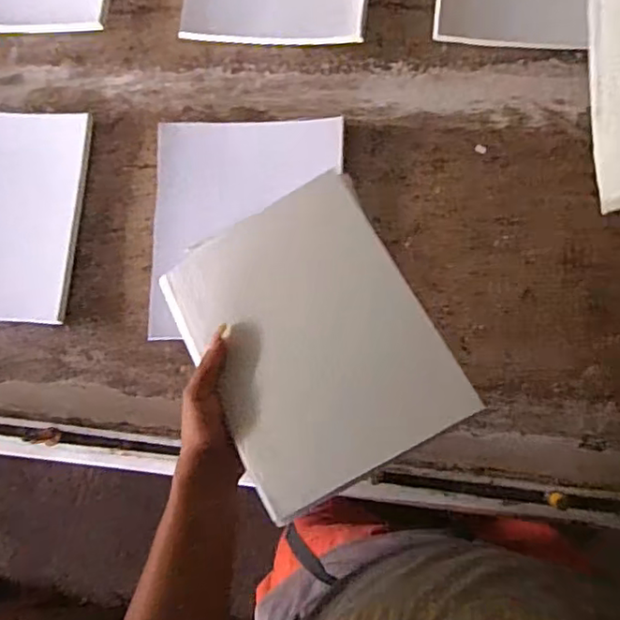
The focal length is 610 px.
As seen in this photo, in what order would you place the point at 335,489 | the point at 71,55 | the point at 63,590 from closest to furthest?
the point at 335,489, the point at 71,55, the point at 63,590

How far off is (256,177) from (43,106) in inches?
12.17

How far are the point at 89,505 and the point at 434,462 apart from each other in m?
1.13

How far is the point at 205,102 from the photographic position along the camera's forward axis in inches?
31.11

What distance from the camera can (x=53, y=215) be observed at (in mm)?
769

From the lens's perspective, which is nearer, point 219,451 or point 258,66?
point 219,451

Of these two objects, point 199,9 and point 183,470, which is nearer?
point 183,470

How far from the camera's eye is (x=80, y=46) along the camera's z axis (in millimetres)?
821

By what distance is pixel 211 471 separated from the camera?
0.56 metres

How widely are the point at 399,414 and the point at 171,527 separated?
223 mm

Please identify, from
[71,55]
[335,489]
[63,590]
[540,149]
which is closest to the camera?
[335,489]

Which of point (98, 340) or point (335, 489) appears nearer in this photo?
point (335, 489)

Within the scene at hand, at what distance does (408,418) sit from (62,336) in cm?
45.9

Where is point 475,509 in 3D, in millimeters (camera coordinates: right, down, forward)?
(177, 213, 642)

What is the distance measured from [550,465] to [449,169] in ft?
1.18

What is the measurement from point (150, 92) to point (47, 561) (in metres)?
1.18

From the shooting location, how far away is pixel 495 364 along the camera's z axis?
27.48 inches

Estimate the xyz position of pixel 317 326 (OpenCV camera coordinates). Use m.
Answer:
(0.006, 0.016, 0.570)

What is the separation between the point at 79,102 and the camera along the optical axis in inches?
31.81

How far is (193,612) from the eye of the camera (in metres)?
0.51

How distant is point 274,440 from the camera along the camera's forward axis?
54.3cm

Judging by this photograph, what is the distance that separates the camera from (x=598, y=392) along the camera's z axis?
672 millimetres

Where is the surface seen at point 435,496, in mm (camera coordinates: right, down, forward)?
(136, 202, 648)
